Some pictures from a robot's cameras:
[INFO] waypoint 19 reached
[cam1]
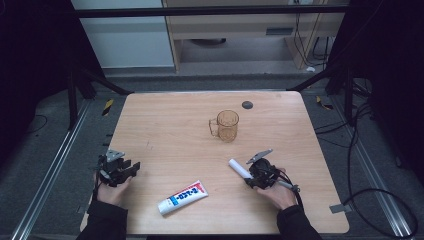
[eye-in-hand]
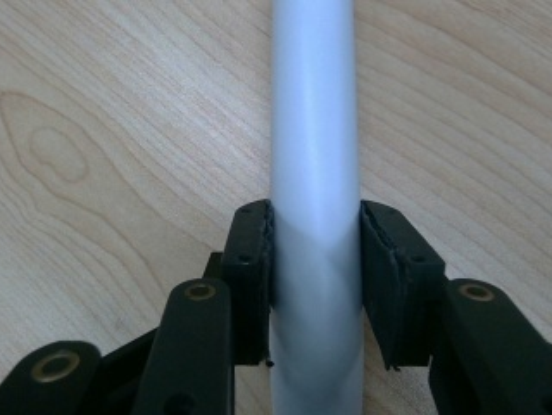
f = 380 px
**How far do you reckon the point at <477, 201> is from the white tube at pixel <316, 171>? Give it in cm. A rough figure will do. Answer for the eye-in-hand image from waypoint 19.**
6 cm

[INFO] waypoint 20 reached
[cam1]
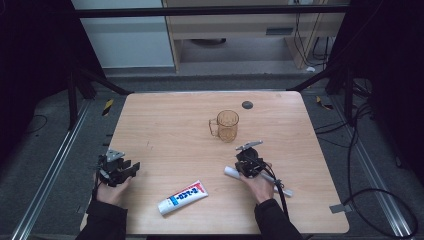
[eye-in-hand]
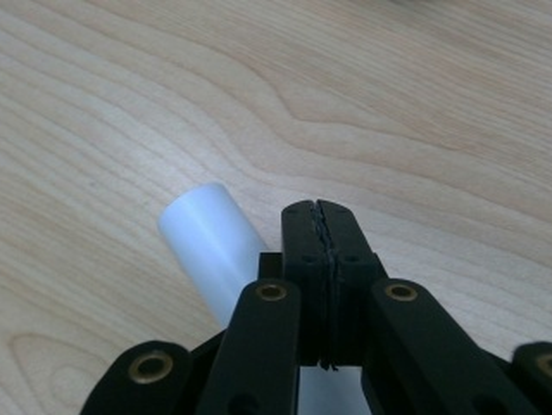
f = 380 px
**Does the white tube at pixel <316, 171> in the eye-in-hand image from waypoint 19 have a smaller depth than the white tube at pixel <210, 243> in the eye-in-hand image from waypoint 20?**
yes

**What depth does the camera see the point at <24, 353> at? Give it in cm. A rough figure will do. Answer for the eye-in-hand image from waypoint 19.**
11 cm

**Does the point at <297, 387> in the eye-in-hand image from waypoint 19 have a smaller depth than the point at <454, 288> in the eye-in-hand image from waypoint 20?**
yes

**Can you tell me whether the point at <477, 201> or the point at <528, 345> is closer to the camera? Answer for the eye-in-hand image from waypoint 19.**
the point at <528, 345>

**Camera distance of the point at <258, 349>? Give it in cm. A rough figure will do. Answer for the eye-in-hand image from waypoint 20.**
6 cm

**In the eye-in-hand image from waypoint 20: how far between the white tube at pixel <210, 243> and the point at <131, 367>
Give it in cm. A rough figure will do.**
7 cm

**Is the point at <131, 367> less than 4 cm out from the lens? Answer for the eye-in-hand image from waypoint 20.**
no

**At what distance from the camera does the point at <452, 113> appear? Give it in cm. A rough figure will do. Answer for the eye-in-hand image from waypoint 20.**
14 cm

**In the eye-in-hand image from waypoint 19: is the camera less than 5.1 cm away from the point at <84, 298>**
no

